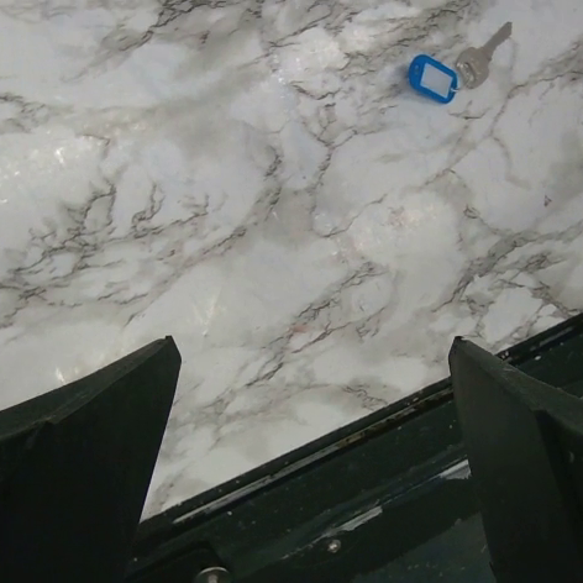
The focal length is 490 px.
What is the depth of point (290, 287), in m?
0.342
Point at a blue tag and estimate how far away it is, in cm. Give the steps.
Position in the image: (432, 79)
Edge pixels: (425, 94), (440, 63)
Span in pixels = sqrt((440 - 425)**2 + (94 - 63)**2) = 34 px
True span ~ 2.3 cm
Depth = focal length * true span / span in pixels = 490 * 2.3 / 34 = 33.1 cm
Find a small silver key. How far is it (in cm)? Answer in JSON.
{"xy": [473, 61], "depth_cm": 33.5}
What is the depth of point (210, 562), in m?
0.377
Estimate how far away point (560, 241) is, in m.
0.399
